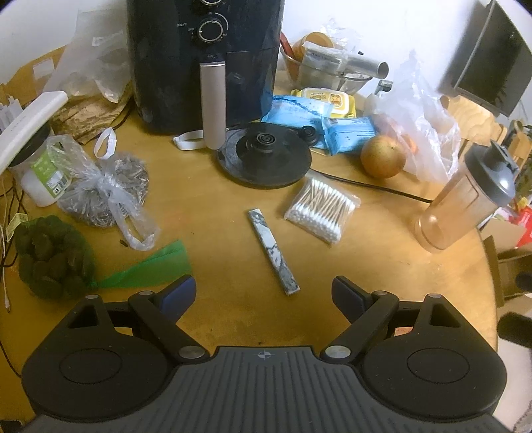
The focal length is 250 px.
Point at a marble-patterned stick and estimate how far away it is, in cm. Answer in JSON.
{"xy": [261, 227], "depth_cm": 28.2}
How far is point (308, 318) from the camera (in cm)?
24.2
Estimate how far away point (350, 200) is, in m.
0.320
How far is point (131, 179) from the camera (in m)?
0.291
